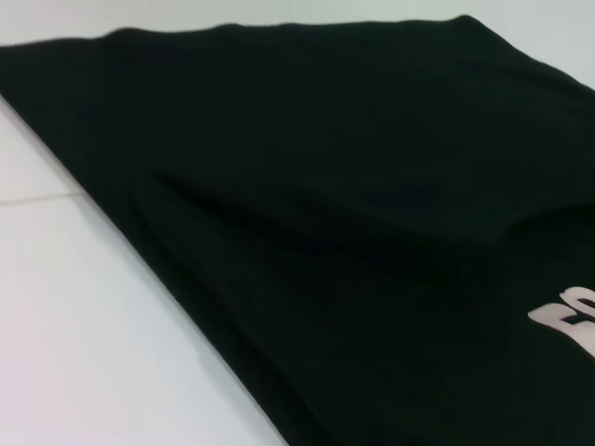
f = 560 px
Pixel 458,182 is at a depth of 0.385 metres.
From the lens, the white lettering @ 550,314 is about 0.296 metres away.
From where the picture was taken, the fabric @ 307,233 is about 0.307 metres away.
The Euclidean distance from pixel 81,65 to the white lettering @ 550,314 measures 0.342 metres.
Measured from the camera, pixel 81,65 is 0.405 metres away.
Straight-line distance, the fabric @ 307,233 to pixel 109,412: 0.138 metres.
